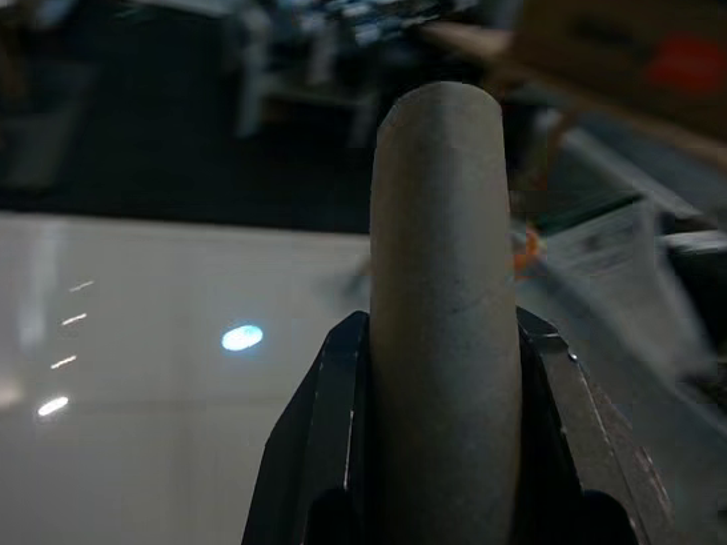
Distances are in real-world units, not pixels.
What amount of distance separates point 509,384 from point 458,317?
0.037ft

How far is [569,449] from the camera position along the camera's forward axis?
6.3 cm

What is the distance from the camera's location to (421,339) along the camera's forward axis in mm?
74

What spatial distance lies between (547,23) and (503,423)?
101.5 centimetres

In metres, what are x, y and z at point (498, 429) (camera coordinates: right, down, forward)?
(0.018, 0.020, 0.070)

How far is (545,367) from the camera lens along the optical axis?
7.4 centimetres

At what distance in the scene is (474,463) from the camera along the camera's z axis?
0.07 m

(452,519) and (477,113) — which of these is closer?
(452,519)

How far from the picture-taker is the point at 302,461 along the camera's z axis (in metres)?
0.07

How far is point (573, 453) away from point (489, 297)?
0.076 feet

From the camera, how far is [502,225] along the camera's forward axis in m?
0.08

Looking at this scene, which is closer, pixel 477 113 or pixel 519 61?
pixel 477 113

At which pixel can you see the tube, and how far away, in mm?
(438, 321), 74 mm

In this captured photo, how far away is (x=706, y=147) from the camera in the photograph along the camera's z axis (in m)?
0.85

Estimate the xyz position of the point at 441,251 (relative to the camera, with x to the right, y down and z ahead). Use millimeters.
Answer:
(11, -3, 78)

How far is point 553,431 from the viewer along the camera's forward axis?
0.07m

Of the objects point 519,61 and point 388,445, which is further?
point 519,61

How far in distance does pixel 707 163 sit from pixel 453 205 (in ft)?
3.04
